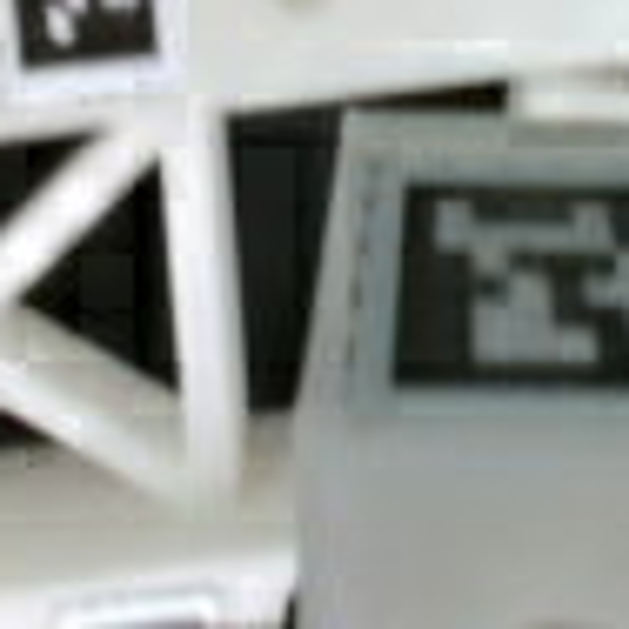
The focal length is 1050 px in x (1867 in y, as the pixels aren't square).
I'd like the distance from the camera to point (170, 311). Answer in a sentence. I'd estimate 20.0 centimetres.
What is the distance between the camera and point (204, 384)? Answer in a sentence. That's 17.9 centimetres.
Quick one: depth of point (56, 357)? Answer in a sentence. Its depth is about 18.6 centimetres.
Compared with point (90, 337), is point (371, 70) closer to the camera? Yes
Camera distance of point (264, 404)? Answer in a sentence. That's 20.2 centimetres.
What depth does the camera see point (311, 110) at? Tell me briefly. Estimated at 19.0 centimetres.
